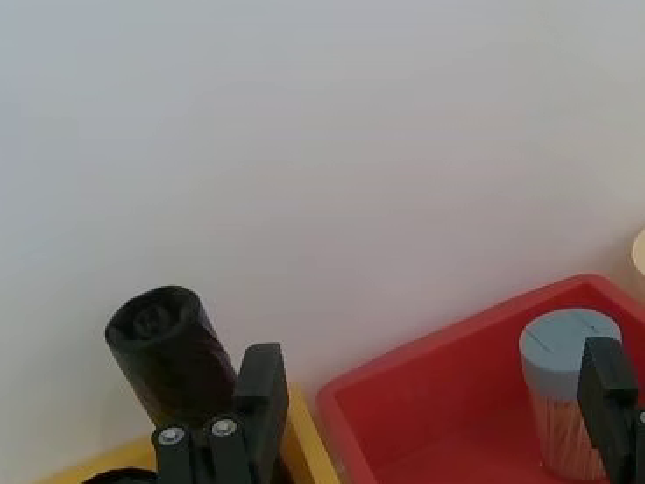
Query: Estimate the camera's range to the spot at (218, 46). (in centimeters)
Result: 32.3 centimeters.
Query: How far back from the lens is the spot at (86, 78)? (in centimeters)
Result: 31.0 centimeters.
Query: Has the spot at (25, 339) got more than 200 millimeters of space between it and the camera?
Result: Yes.
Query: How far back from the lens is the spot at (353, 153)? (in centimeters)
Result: 35.9 centimeters.
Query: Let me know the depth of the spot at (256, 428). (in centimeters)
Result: 15.4 centimeters.
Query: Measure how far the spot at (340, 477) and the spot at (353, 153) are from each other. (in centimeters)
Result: 17.0 centimeters.
